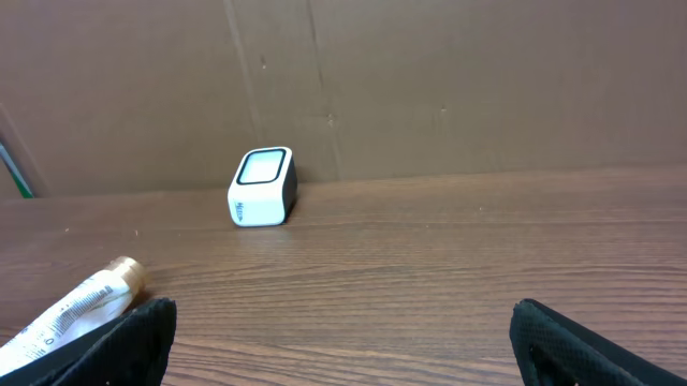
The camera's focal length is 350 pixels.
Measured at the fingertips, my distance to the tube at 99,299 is 37.9 cm.
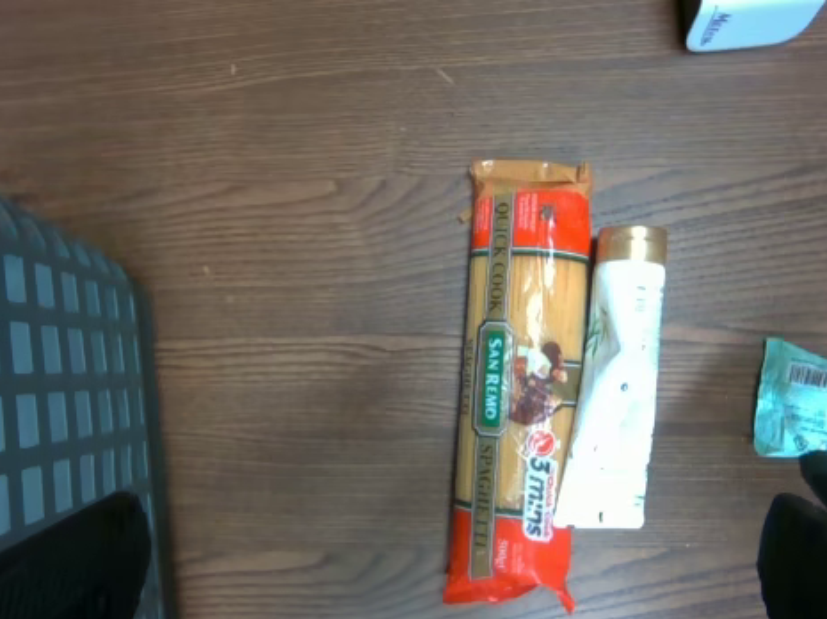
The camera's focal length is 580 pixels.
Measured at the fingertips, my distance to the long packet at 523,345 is 31.2 cm.
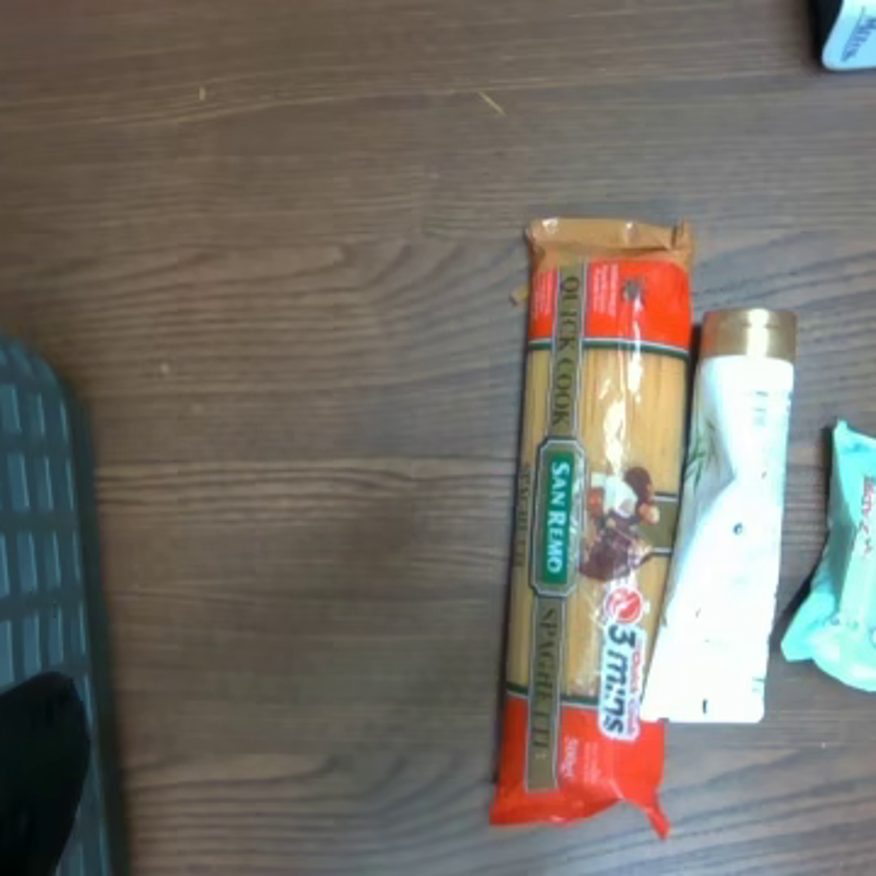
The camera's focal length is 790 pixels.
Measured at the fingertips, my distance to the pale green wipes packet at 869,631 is 36.1 cm.
